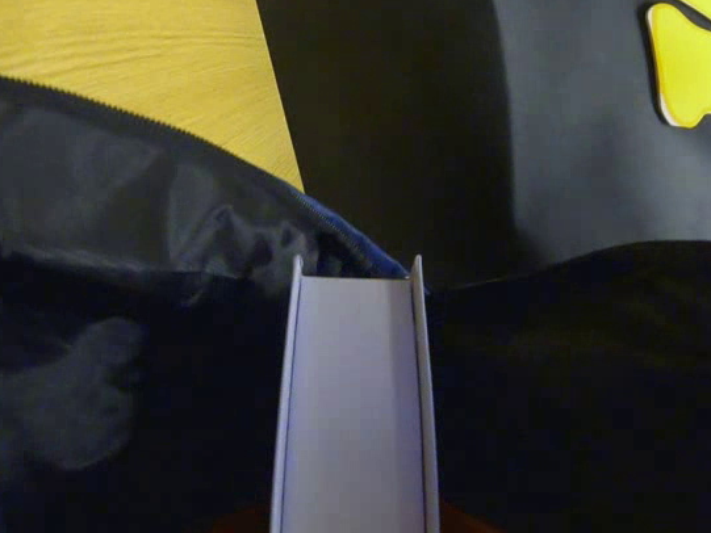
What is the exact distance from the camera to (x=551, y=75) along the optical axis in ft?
0.857

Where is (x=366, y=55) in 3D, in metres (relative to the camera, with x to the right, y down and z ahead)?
(0.008, -0.183, 0.279)

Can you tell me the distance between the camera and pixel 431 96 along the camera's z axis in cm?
28.9

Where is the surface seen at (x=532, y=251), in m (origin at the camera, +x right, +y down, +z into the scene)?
(0.157, -0.019, 0.347)

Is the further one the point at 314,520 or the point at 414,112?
the point at 414,112

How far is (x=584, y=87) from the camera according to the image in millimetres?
262

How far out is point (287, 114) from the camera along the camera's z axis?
1.081 ft

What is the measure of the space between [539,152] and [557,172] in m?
0.024

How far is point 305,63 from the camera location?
0.958 feet

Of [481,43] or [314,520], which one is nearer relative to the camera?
[314,520]

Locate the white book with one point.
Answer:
(350, 496)

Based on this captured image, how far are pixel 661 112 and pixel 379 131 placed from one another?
250 millimetres

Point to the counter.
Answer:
(124, 12)

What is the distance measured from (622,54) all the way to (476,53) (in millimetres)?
124

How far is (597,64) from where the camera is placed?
0.249 meters

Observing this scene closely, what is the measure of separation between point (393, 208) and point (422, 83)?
0.126 metres

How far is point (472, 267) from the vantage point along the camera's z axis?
0.374 m

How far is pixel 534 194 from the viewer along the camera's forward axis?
31.5 cm

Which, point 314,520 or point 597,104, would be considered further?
point 597,104
